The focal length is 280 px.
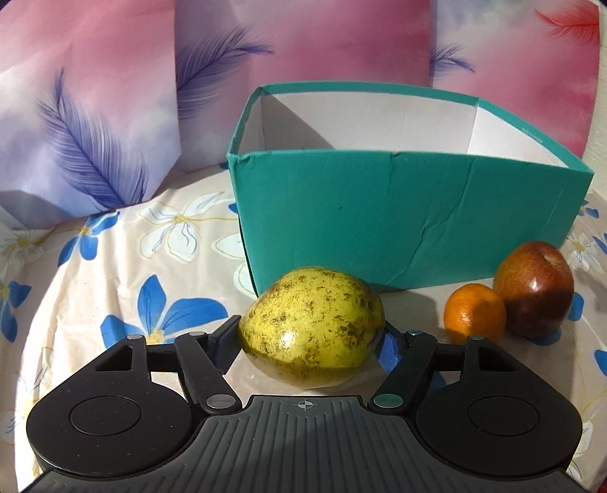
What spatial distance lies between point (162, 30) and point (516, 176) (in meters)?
0.353

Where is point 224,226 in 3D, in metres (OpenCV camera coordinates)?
(-0.074, -0.022, 0.257)

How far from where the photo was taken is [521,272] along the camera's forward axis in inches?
5.68

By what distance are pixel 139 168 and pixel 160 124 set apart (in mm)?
56

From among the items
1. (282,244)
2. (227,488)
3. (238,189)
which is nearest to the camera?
(227,488)

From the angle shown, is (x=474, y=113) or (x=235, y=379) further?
(x=474, y=113)

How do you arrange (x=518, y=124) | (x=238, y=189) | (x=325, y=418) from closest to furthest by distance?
(x=325, y=418) < (x=238, y=189) < (x=518, y=124)

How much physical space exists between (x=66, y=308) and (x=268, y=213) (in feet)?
0.693

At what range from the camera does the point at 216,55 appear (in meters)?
0.275

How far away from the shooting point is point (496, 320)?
0.455 feet

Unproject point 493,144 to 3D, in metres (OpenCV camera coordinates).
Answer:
(0.234, -0.131, 0.273)

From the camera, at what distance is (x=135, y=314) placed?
185 millimetres

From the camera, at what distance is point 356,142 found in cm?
32.3

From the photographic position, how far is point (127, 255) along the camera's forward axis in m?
0.232

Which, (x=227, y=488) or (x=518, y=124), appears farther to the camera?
(x=518, y=124)

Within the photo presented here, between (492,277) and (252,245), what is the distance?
195mm

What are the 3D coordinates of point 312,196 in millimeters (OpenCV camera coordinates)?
(4, -26, 136)

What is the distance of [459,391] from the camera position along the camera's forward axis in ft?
0.200

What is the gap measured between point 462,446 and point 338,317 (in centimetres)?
6.6

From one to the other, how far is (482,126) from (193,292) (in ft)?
1.228

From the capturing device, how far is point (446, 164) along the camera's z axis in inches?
4.96

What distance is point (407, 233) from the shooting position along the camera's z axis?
6.18 inches

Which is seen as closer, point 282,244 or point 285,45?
point 282,244
